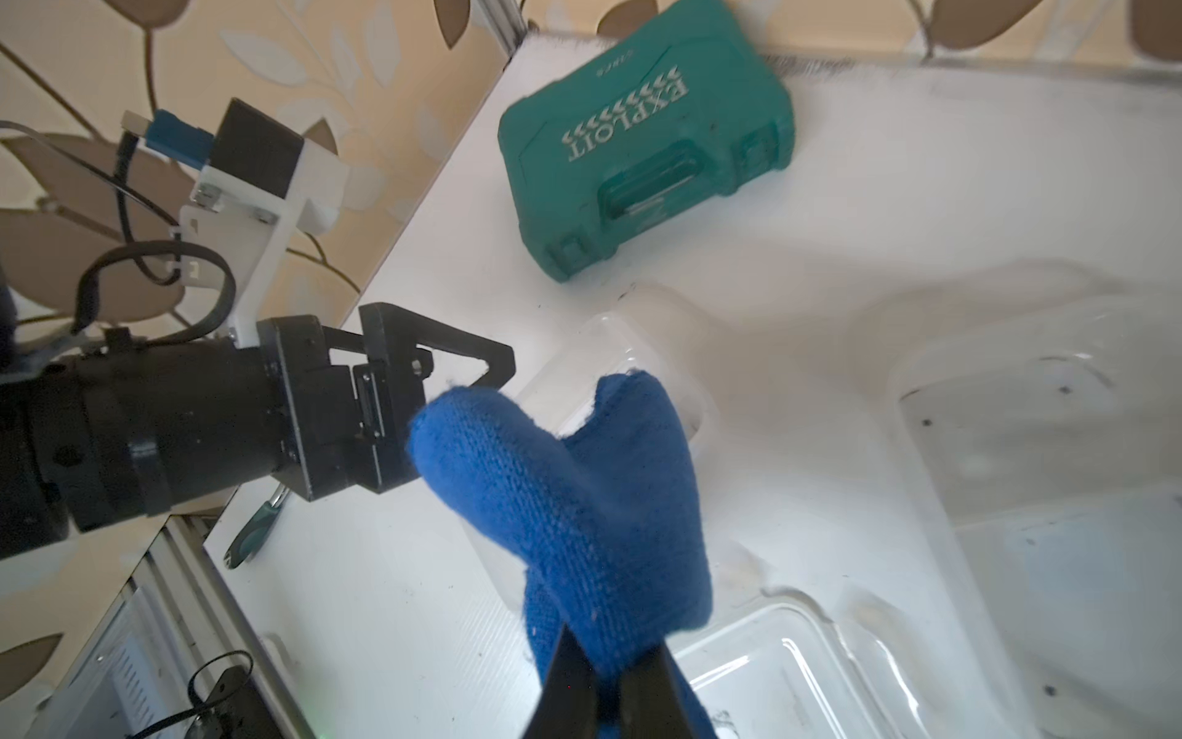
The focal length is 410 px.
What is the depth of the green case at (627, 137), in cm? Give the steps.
True size: about 24.0 cm
Edge pixels: (512, 197), (768, 65)
Size in the image = sqrt((768 - 512)^2 + (197 - 65)^2) = 288 px
Depth = focal length * true size / size in the image = 410 * 24.0 / 288 = 34.2 cm
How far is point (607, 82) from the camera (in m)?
0.396
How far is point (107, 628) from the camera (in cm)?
46.9
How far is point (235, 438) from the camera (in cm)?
16.4
